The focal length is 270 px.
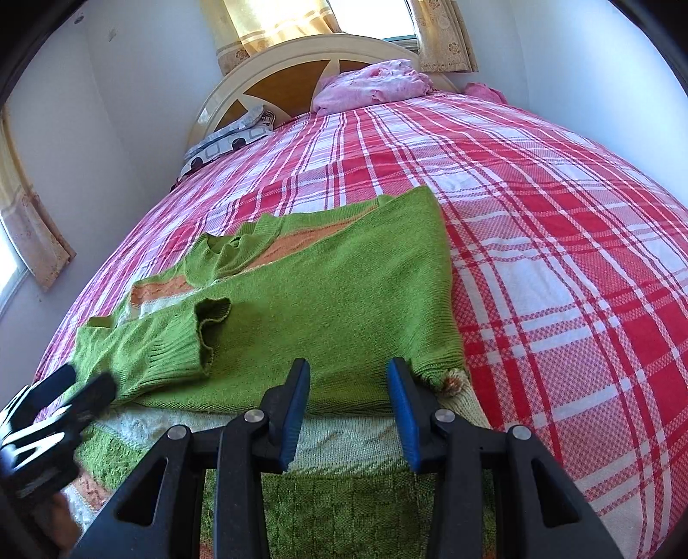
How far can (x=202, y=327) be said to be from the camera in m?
0.153

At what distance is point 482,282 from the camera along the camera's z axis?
0.137 meters

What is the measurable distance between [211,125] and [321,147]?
1390 millimetres

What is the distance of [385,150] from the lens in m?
0.345

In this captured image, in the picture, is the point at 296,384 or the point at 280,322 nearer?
the point at 296,384

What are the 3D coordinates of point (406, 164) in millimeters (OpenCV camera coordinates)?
(73, -162, 289)

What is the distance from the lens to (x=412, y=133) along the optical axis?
0.393 meters

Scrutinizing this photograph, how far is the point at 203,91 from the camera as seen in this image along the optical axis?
1.135 meters

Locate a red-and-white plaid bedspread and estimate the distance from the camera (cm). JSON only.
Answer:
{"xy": [559, 240], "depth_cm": 13.9}

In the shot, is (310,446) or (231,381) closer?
(310,446)

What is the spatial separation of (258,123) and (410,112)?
95.6 centimetres

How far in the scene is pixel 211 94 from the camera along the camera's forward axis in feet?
3.688

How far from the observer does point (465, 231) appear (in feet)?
0.573

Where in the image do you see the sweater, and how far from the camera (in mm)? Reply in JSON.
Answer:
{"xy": [344, 301], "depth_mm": 146}

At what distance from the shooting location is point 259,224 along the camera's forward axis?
0.866 ft

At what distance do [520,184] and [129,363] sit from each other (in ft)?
1.240

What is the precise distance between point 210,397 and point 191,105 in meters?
1.942

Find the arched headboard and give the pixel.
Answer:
(283,69)

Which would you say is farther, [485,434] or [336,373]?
[336,373]

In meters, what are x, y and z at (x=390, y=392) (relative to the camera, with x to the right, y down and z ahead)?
(0.017, 0.037, 0.097)
